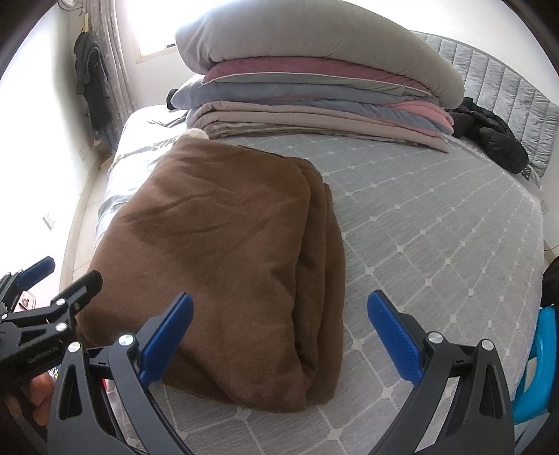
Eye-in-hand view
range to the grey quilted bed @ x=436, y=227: 33.4cm
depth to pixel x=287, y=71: 46.7cm
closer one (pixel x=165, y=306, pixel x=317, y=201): pixel x=165, y=306
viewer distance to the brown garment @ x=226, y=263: 20.4cm
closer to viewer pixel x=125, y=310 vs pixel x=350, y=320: pixel x=125, y=310
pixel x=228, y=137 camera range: 57.7cm
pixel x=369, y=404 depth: 16.4cm
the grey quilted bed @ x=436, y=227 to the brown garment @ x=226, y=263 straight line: 37.7cm
